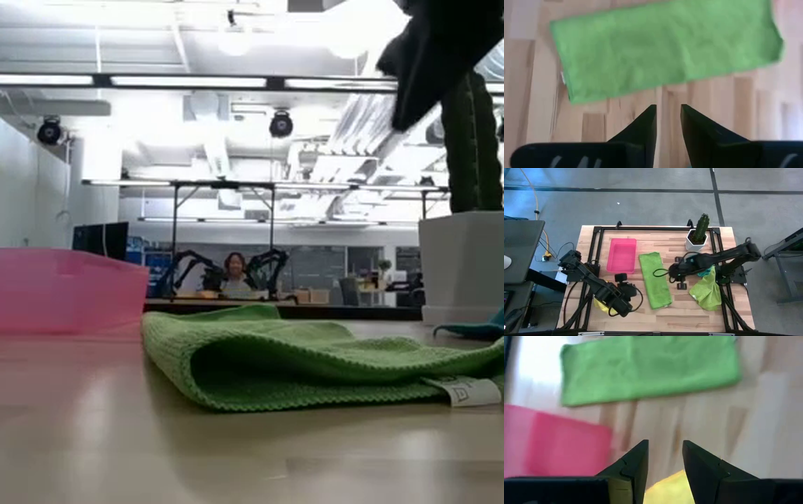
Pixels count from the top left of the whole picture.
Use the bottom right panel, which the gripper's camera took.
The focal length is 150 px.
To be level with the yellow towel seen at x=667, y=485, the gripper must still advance 0.147 meters.
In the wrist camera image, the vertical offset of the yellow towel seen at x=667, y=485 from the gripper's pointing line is 0.171 meters down.
